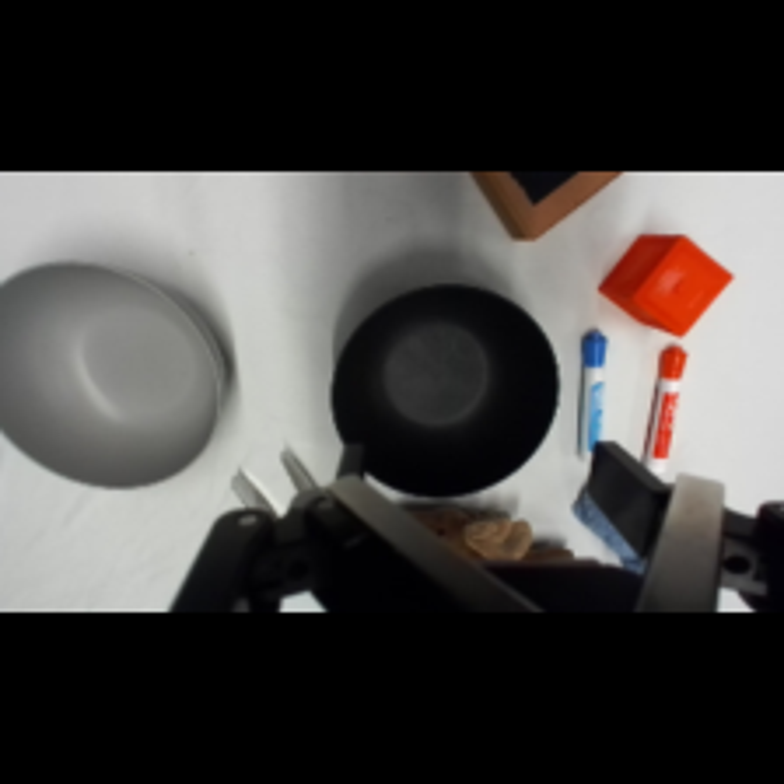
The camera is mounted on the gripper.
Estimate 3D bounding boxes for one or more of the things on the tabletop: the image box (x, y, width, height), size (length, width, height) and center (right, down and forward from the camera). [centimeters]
red cube: [598, 234, 137, 102]; [6.2, 6.0, 5.2]; [20.7, -8.4, 33.5] cm
black bowl: [332, 287, 228, 210]; [16.7, 16.5, 5.5]; [4.3, -0.2, 35.3] cm

